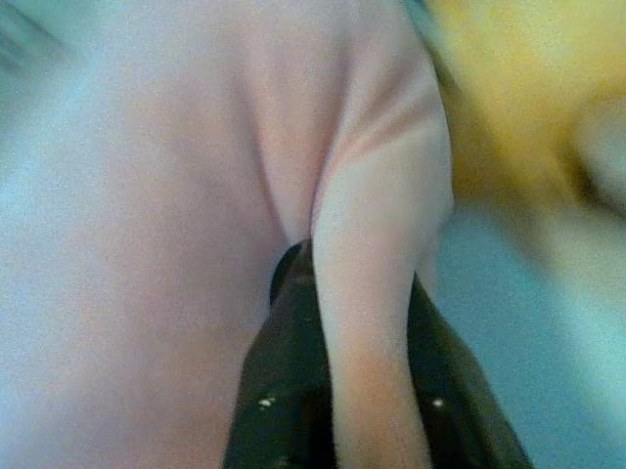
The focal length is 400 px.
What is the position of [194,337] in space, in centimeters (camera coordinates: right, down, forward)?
(-2.5, 2.2, 8.3)

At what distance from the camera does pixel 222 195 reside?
95mm

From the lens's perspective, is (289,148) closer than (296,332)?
No

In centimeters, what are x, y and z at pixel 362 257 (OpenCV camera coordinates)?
(0.9, 0.4, 6.9)

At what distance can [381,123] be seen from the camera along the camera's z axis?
92 mm

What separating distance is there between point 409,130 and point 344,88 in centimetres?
1.9

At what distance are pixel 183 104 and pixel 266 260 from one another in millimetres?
44

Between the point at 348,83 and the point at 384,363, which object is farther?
the point at 348,83

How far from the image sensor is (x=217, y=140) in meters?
0.097

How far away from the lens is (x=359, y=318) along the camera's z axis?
6.2 cm

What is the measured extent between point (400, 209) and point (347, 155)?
0.060 feet

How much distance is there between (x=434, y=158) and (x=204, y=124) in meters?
0.056

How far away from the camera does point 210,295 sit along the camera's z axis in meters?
0.088

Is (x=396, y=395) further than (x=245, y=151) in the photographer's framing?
No

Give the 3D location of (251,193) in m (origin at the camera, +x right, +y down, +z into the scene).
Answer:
(-0.014, -0.009, 0.096)

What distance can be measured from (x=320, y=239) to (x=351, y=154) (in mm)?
24

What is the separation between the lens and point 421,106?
0.097m

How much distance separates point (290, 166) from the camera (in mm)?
95

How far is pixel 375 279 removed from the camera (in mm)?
66

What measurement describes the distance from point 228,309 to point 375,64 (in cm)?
6.8

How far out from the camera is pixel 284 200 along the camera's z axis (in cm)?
9.5
